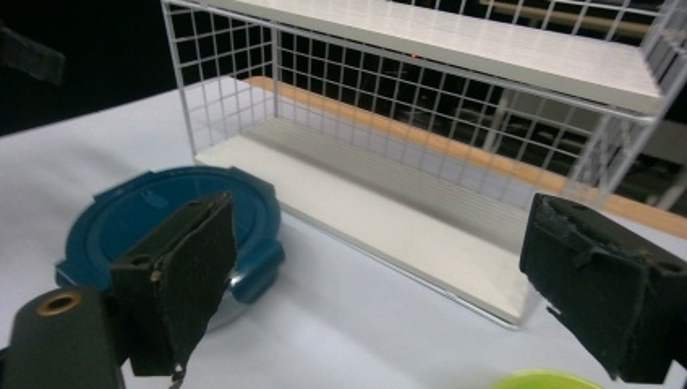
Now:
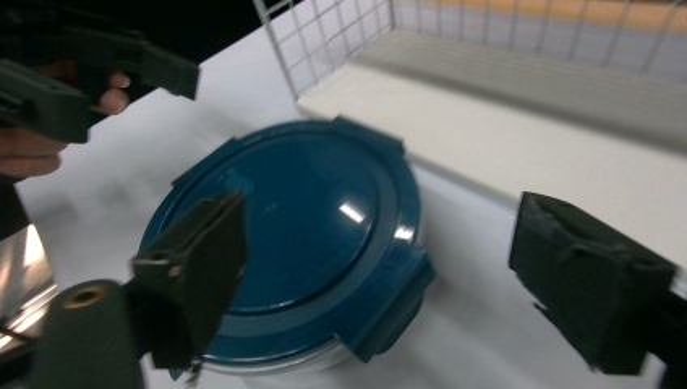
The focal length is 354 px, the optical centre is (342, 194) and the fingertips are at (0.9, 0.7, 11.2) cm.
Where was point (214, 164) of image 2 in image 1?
[134, 186]
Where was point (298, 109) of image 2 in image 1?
[196, 161]
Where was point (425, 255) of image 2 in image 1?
[280, 246]
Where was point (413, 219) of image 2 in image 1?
[275, 229]
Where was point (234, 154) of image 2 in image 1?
[152, 181]
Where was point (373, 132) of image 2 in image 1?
[257, 179]
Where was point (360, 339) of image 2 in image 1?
[238, 286]
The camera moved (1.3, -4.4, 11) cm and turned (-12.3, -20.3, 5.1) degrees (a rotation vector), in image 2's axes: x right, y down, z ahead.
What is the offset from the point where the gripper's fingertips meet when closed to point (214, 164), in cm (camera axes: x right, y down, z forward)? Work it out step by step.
Match in image 1: (134, 186)
Lens distortion: small
Corrected for the turn = (134, 186) rotated by (12.3, 20.3, -5.1) degrees = (273, 125)
Disparity in x = 273 - 214 = 59 px
Pixels from centre = 273 - 342 = -69 px
Depth = (focal length · move right - pixels from centre · move ahead) / disparity = (354 · 1.3 - (-69) · 11) / 59 = (460.2 - (-759)) / 59 = 1219.2 / 59 = 20.7 cm
Right of the camera = (x - centre x) · depth / focal length = (214 - 342) · 20.7 / 354 = -7.5 cm
Down from the camera = (y - centre y) · depth / focal length = (164 - 194) · 20.7 / 354 = -1.8 cm
Offset = (right, down, depth) - fingertips = (-7.5, -1.8, 20.7) - (0.9, 0.7, 11.2) = (-8.4, -2.5, 9.5) cm
Between the fingers? no
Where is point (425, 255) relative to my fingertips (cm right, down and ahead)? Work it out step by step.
Match in image 1: (280, 246)
Lens distortion: small
Corrected for the turn = (280, 246) rotated by (12.3, 20.3, -5.1) degrees = (409, 169)
Disparity in y = 169 - 255 = -86 px
Pixels from centre = 169 - 194 = -25 px
Depth = (focal length · move down - pixels from centre · move ahead) / disparity = (354 · (-4.4) - (-25) · 11) / (-86) = (-1557.6 - (-275)) / (-86) = -1282.6 / (-86) = 14.9 cm
Right of the camera = (x - centre x) · depth / focal length = (425 - 342) · 14.9 / 354 = 3.5 cm
Down from the camera = (y - centre y) · depth / focal length = (255 - 194) · 14.9 / 354 = 2.6 cm
Offset = (right, down, depth) - fingertips = (3.5, 2.6, 14.9) - (0.9, 0.7, 11.2) = (2.6, 1.9, 3.7) cm
Between the fingers? no
